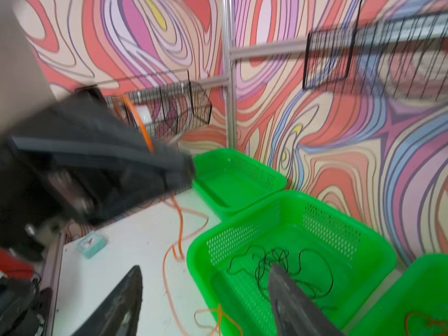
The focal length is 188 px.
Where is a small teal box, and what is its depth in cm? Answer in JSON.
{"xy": [90, 246], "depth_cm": 55.2}
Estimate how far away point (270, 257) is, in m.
0.48
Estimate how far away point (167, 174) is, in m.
0.09
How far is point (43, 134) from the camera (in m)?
0.09
